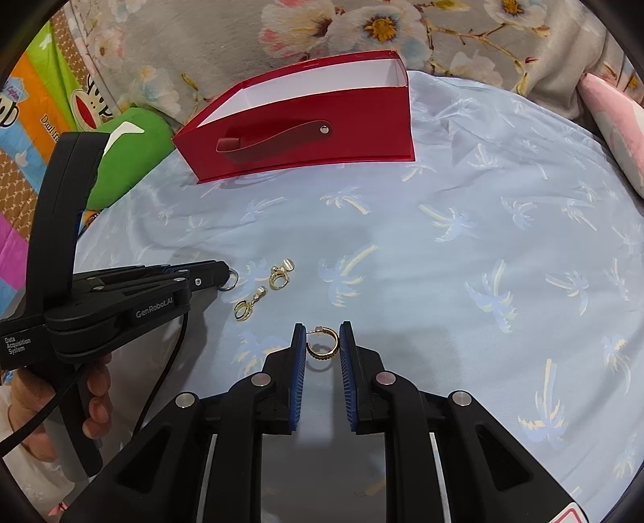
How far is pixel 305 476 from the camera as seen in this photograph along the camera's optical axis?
3.82 inches

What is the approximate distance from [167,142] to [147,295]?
26.36 inches

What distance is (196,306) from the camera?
0.186 meters

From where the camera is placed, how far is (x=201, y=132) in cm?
26.8

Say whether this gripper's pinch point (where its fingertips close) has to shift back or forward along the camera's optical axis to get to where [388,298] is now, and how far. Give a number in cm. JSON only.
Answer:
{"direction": "forward", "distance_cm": 2.7}

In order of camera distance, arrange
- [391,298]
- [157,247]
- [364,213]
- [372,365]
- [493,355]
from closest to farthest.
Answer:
[372,365] → [493,355] → [391,298] → [364,213] → [157,247]

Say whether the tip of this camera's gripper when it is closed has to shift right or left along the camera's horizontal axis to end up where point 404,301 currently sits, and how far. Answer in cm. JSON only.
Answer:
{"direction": "right", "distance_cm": 5.0}

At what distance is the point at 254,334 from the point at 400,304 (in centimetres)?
9.7

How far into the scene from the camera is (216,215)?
267 millimetres

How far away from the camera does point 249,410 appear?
2.41 inches

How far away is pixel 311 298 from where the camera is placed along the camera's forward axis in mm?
168

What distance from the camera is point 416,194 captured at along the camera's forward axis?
0.216m

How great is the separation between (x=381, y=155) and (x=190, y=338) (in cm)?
27.1

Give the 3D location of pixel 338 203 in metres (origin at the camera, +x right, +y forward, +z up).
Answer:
(0.014, 0.229, 0.063)

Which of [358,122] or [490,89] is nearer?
[358,122]

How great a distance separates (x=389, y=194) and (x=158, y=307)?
20.7cm

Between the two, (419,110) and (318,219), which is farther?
(419,110)

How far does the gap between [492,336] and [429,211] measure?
0.118 m

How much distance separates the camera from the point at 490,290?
140 mm

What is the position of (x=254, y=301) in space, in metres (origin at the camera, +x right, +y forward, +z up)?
(-0.051, 0.176, -0.022)

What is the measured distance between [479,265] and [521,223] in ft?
0.255

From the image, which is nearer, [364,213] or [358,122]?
[364,213]

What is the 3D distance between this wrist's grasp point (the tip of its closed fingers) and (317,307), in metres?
0.036

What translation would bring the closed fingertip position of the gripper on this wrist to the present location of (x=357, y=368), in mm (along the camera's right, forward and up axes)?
(11, -46, 2)

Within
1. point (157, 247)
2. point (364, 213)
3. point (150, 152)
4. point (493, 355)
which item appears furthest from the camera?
point (150, 152)

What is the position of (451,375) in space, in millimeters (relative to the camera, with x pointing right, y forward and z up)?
(70, 116, -58)

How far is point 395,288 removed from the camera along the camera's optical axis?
0.159m
